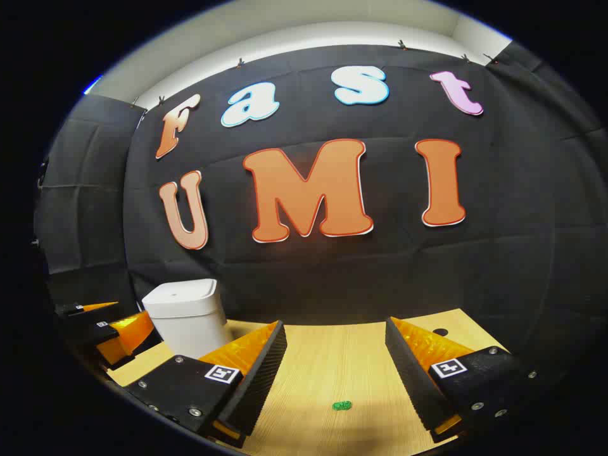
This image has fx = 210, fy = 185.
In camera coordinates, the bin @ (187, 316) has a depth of 37 cm.
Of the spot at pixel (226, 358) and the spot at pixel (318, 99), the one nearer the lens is the spot at pixel (226, 358).
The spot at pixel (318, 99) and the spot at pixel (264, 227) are 47 cm apart.
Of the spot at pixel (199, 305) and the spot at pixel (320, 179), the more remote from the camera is the spot at pixel (320, 179).
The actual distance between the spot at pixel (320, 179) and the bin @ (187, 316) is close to 51 cm.
